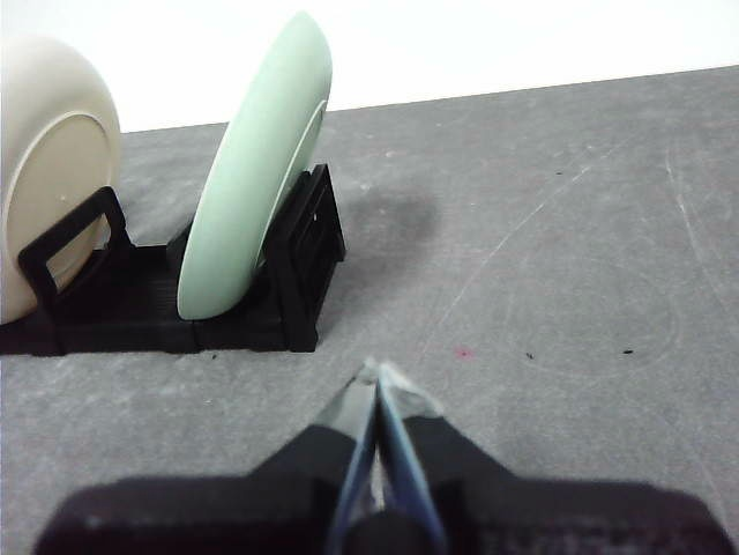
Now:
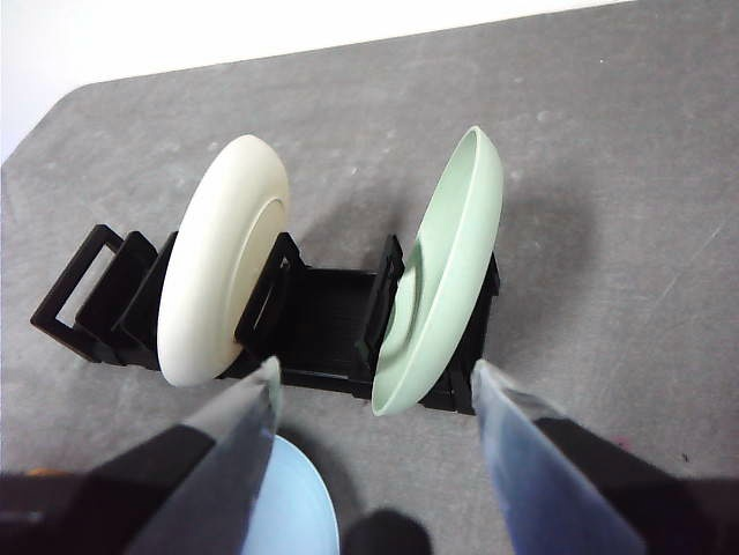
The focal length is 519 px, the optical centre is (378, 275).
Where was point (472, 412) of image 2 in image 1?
[309, 347]
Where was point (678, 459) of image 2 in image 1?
[522, 358]
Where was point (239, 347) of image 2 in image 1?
[26, 290]
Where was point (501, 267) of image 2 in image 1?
[347, 241]
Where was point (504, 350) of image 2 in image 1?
[346, 298]
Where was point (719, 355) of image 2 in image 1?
[552, 280]
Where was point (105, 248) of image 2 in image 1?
out of view
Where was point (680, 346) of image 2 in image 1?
[516, 278]
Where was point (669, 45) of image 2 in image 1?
[491, 116]
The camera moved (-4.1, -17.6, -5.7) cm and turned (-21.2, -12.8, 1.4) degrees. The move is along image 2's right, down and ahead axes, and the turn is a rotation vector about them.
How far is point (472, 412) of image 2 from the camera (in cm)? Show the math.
Same point in image 1: (309, 347)
Lens distortion: small
Without the rotation = (309, 347) rotated by (21.2, 12.8, -1.4) degrees = (426, 152)
Parallax in y = 152 - 412 = -260 px
Pixels from centre = 152 - 275 = -123 px
Depth = (focal length * move down - pixels from centre * move ahead) / parallax = (519 * (-17.6) - (-123) * (-5.7)) / (-260) = (-9134.4 - 701.1) / (-260) = -9835.5 / (-260) = 37.8 cm
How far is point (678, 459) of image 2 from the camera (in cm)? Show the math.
Same point in image 1: (522, 358)
Lens distortion: small
Without the rotation = (522, 358) rotated by (21.2, 12.8, -1.4) degrees = (661, 156)
Parallax in y = 156 - 459 = -303 px
Pixels from centre = 156 - 275 = -119 px
Depth = (focal length * move down - pixels from centre * move ahead) / parallax = (519 * (-17.6) - (-119) * (-5.7)) / (-303) = (-9134.4 - 678.3) / (-303) = -9812.7 / (-303) = 32.4 cm
